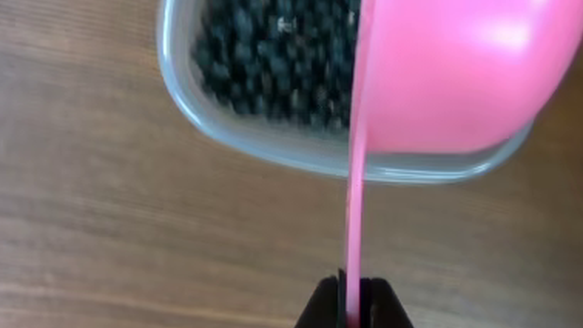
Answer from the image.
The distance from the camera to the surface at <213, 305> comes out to 0.288 m.
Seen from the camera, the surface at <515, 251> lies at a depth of 0.294 m.
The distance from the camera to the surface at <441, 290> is 0.295 m.
